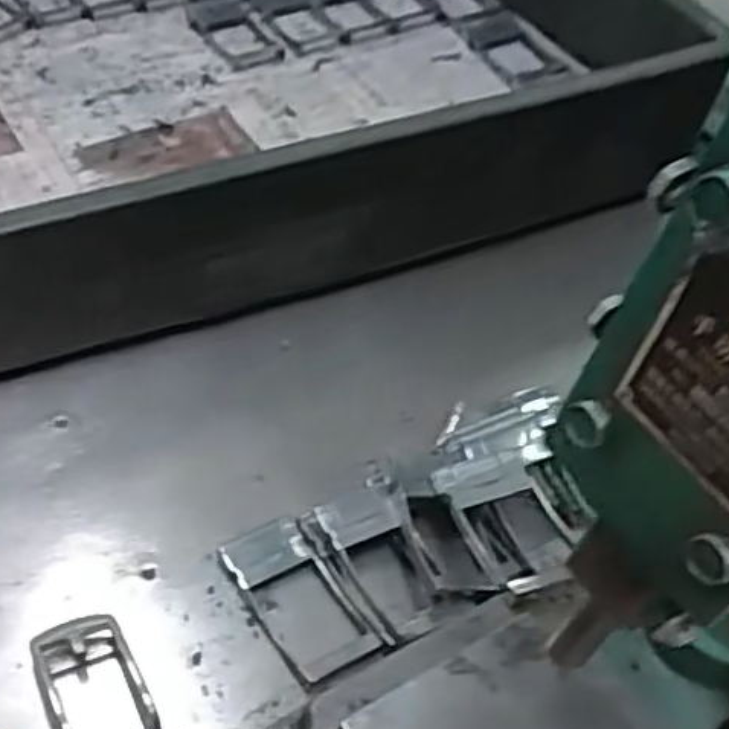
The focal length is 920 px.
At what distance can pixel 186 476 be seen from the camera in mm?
404

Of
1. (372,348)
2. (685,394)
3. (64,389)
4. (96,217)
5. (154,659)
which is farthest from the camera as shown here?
(372,348)

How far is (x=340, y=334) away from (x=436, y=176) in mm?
90

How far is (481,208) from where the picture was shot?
525 mm

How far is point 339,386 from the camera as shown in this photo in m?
0.460

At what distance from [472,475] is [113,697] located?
17.4 centimetres

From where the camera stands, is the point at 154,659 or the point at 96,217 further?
the point at 96,217

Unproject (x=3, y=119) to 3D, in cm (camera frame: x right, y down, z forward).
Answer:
(-21.1, -13.9, 54.1)

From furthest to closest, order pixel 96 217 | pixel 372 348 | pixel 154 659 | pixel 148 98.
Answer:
pixel 148 98
pixel 372 348
pixel 96 217
pixel 154 659

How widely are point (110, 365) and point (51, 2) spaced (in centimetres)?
31.3

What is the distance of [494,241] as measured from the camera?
54.0 centimetres

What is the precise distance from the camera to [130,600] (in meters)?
0.355

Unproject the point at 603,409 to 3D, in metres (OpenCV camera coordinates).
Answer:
(0.047, 0.011, 0.201)

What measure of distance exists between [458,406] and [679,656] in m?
0.150

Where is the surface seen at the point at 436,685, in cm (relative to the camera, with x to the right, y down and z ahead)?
(2.4, 10.6, 29.6)

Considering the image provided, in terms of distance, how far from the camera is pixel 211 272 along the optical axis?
444 millimetres

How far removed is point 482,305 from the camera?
0.502m

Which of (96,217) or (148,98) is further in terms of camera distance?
(148,98)

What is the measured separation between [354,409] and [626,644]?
166mm

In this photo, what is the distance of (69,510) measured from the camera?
0.386 meters

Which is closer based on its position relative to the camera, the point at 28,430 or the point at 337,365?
the point at 28,430

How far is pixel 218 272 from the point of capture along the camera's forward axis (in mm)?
448
